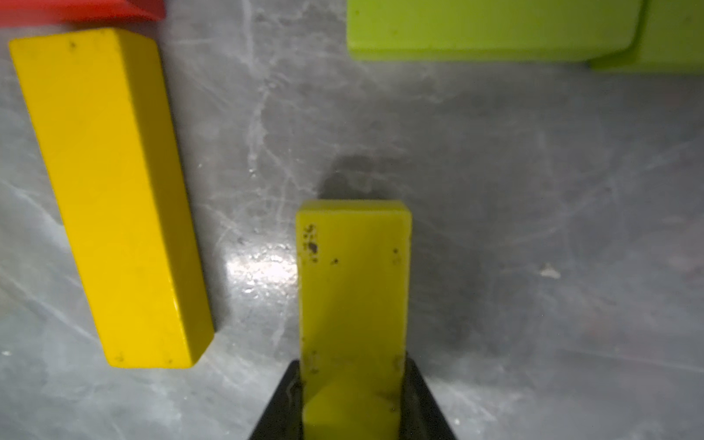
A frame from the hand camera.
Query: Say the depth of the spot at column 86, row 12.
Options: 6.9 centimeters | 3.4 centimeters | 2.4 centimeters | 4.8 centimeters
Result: 6.9 centimeters
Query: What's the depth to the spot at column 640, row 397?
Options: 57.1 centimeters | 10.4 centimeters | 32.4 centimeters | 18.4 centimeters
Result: 10.4 centimeters
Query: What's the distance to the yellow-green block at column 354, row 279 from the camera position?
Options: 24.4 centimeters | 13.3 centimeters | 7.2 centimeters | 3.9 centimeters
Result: 7.2 centimeters
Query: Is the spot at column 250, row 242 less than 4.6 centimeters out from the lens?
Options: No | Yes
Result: No
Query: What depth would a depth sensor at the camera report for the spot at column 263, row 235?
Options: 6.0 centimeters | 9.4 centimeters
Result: 9.4 centimeters
